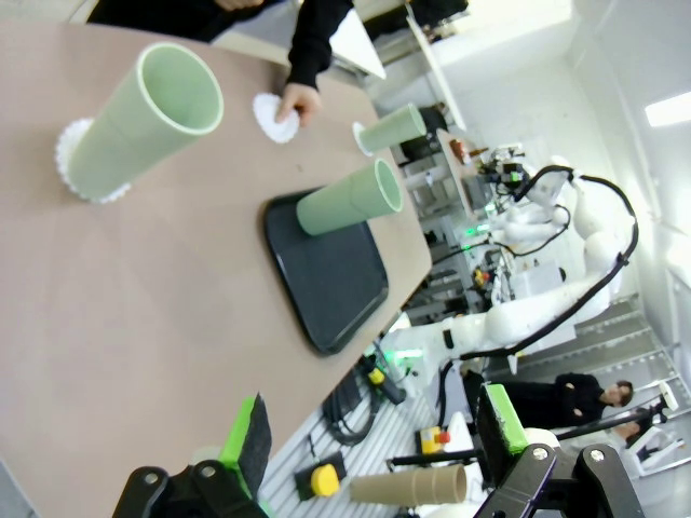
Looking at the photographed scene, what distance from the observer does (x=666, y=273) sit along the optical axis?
319.2 centimetres

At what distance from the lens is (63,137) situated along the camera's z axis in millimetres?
315

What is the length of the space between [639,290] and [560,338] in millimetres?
3223

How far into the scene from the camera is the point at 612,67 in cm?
299.6

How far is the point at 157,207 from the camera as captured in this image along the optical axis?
0.408m

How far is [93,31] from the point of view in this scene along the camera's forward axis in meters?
0.360

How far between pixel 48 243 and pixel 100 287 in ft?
0.225

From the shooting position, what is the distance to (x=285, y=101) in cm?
67.0

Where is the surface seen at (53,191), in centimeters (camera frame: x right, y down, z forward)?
(-27.8, -7.0, 29.8)

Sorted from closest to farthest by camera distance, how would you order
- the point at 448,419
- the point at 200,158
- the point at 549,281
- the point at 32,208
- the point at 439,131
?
1. the point at 32,208
2. the point at 200,158
3. the point at 448,419
4. the point at 439,131
5. the point at 549,281

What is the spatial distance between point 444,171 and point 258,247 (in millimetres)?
2161

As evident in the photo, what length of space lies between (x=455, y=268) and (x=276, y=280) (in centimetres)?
205.6

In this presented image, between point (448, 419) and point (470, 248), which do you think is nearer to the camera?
point (448, 419)

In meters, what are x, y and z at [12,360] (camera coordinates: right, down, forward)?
(-0.270, 0.078, 0.229)

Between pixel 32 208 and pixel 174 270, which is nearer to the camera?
pixel 32 208

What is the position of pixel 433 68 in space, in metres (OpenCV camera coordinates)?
(0.822, -1.820, 3.279)

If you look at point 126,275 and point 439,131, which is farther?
point 439,131

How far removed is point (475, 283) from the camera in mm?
2332

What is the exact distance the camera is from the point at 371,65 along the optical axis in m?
1.338

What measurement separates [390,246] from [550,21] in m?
3.613

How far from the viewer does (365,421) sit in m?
0.909

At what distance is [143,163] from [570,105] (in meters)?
5.139

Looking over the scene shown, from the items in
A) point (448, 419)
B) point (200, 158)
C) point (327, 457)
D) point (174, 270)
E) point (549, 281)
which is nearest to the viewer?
point (174, 270)
